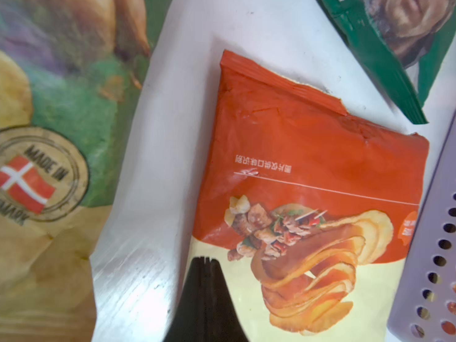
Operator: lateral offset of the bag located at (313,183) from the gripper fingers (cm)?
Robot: 6.1 centimeters right
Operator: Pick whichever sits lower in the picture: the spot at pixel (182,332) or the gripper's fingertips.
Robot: the spot at pixel (182,332)
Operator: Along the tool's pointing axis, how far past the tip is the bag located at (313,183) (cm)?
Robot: 3.4 centimeters
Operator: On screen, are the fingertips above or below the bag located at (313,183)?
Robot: below
